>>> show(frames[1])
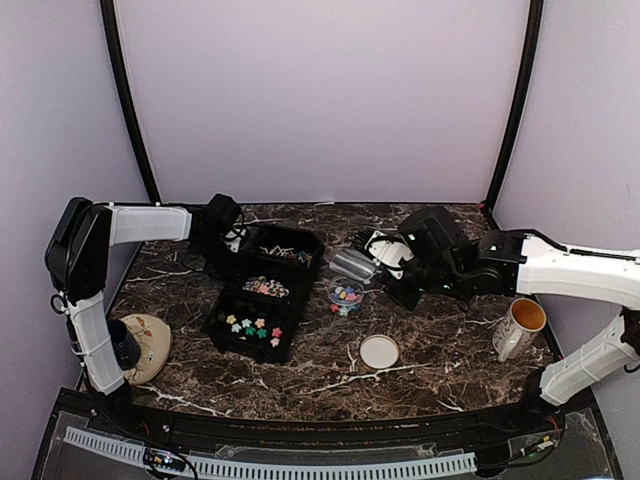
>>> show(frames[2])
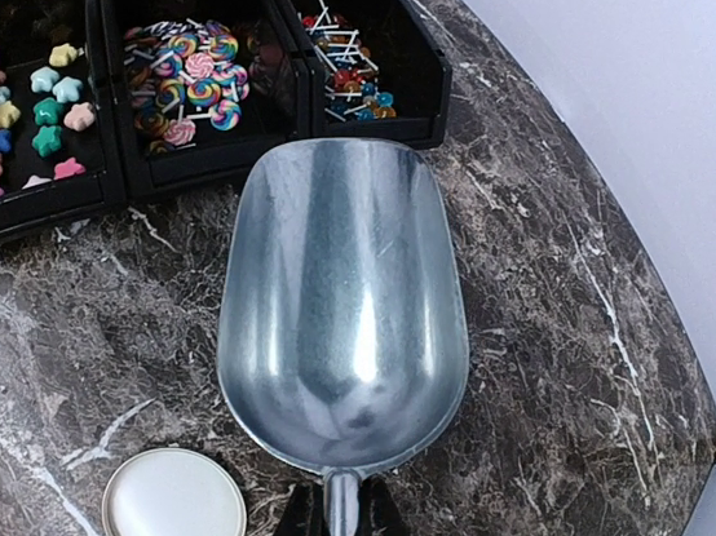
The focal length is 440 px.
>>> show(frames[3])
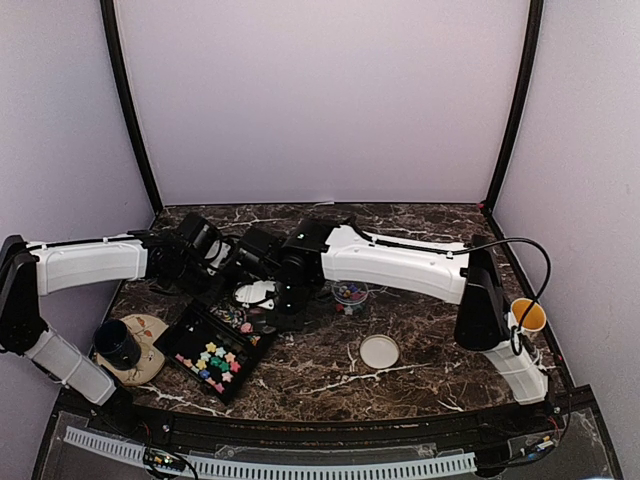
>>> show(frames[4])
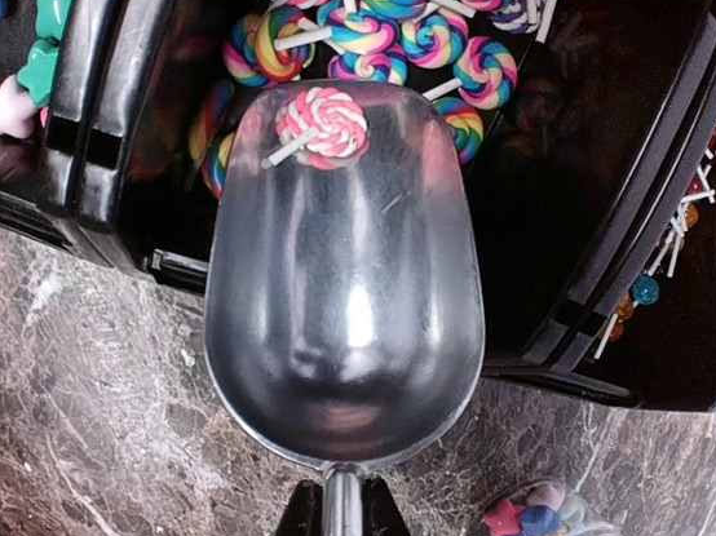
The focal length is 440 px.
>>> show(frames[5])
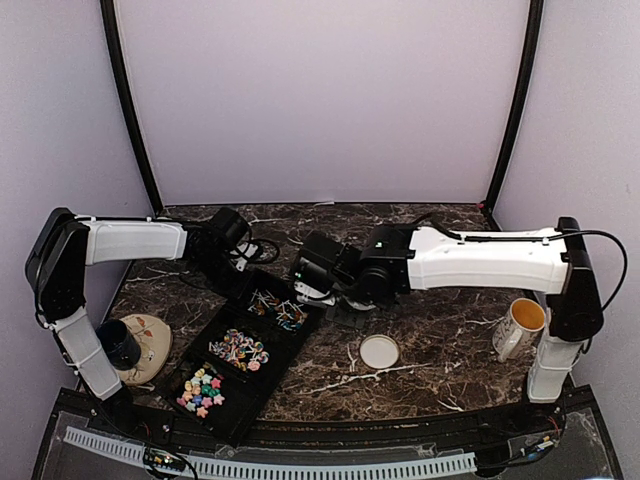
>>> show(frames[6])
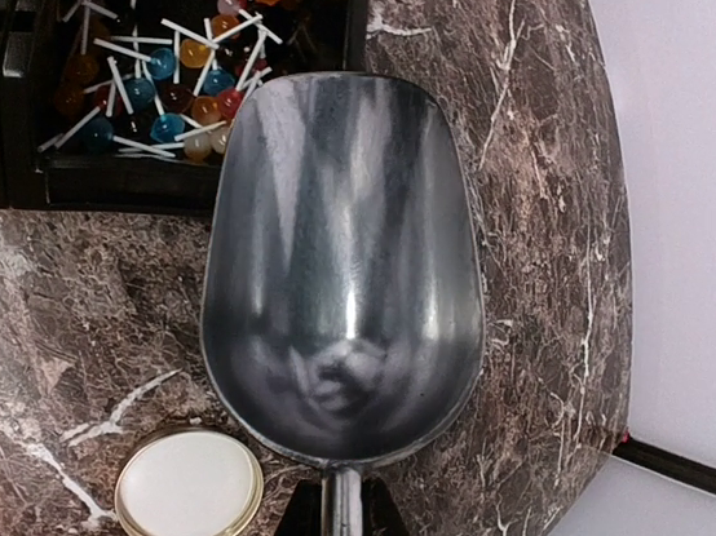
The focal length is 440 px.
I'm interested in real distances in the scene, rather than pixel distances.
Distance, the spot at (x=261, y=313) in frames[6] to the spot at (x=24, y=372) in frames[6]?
165 millimeters
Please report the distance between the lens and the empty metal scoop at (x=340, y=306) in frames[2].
122 millimeters
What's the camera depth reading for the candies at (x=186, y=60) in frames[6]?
176 millimeters
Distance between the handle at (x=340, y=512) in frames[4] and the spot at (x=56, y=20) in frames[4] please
163 millimeters
